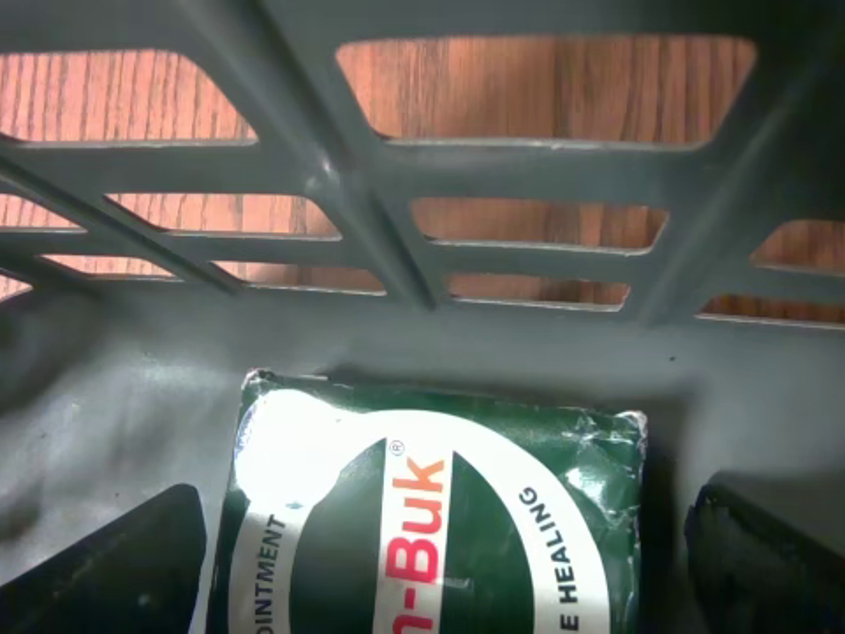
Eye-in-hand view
the dark green ointment box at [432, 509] alignment move from the tool axis ... Left: 0.0 in, up: 0.5 in
the dark green ointment box observed depth ... 3.2 in
